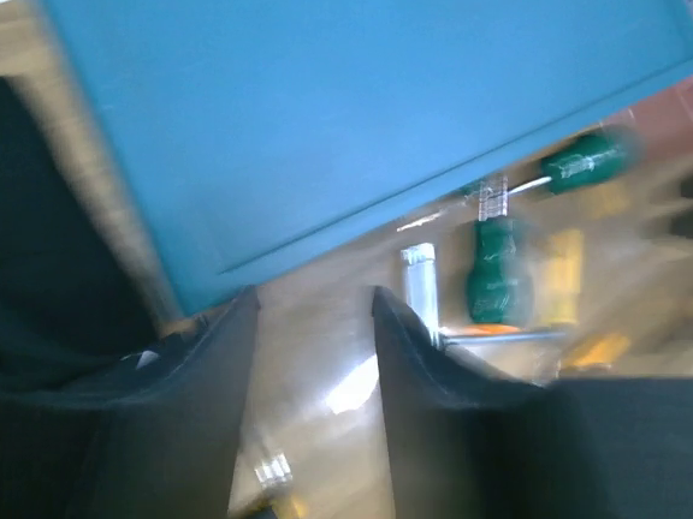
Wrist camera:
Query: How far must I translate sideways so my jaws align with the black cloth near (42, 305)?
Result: 14.3 cm left
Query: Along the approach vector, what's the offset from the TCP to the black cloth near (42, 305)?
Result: 4.6 cm
